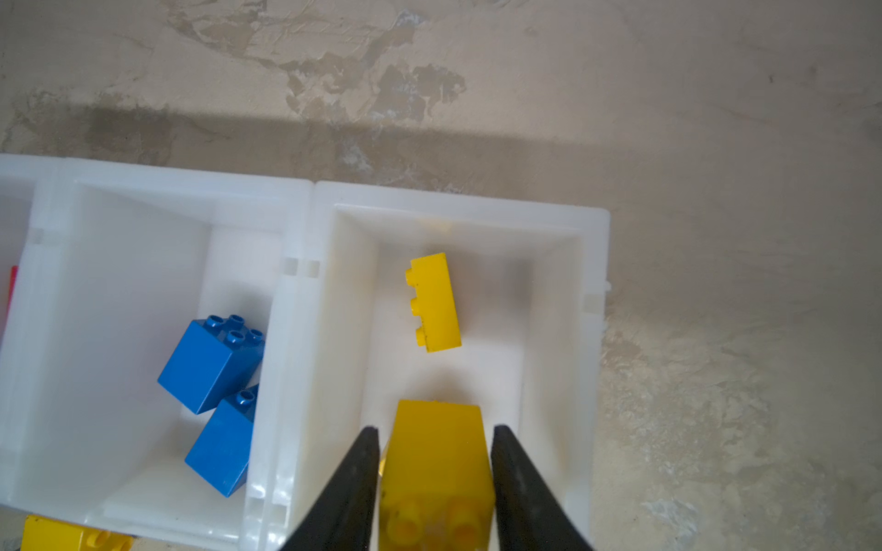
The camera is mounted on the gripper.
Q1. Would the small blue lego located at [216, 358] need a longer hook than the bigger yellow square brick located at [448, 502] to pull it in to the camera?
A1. yes

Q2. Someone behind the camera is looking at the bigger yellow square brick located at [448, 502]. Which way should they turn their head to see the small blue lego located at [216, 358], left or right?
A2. left

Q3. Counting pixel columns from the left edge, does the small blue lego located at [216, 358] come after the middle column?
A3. no

